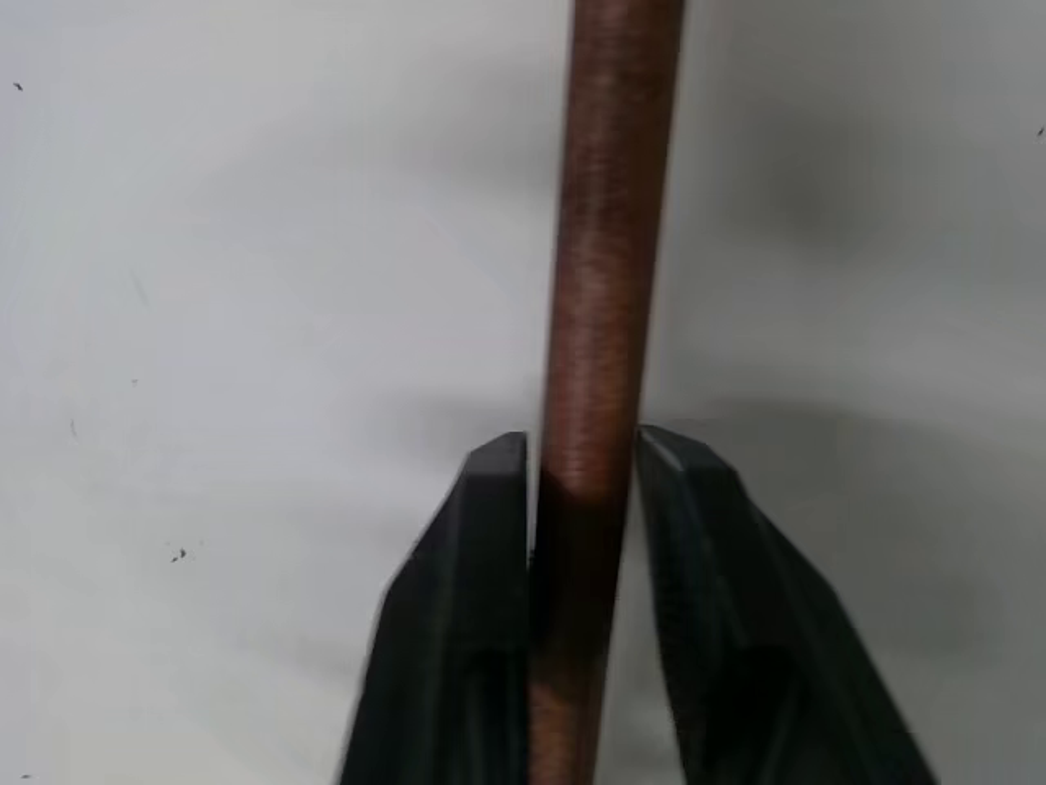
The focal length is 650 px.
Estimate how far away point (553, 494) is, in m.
0.087
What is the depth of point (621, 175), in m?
0.076
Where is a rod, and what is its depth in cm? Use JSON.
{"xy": [623, 40], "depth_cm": 7.2}
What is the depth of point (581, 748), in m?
0.093
